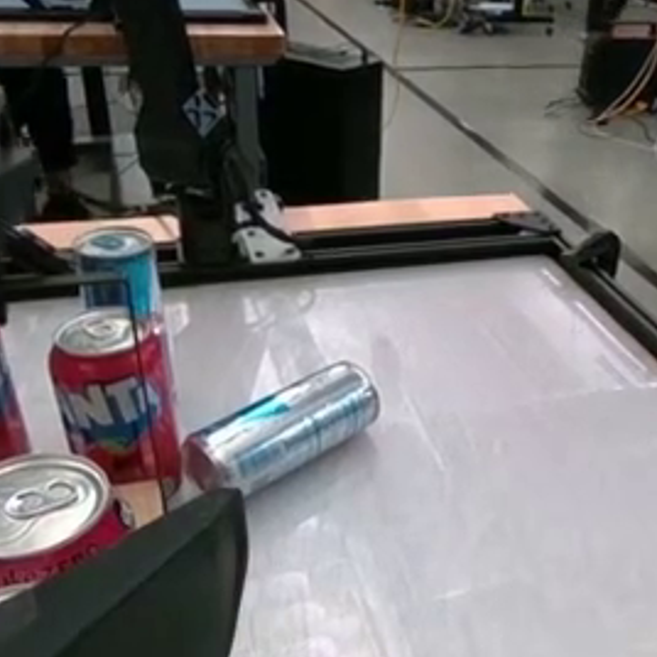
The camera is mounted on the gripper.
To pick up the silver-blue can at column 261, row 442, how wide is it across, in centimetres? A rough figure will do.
Around 5 cm
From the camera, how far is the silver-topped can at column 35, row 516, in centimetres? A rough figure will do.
Around 27 cm
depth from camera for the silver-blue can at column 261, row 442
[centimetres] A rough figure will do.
Around 50 cm
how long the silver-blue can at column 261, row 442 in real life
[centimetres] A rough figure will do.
Around 14 cm
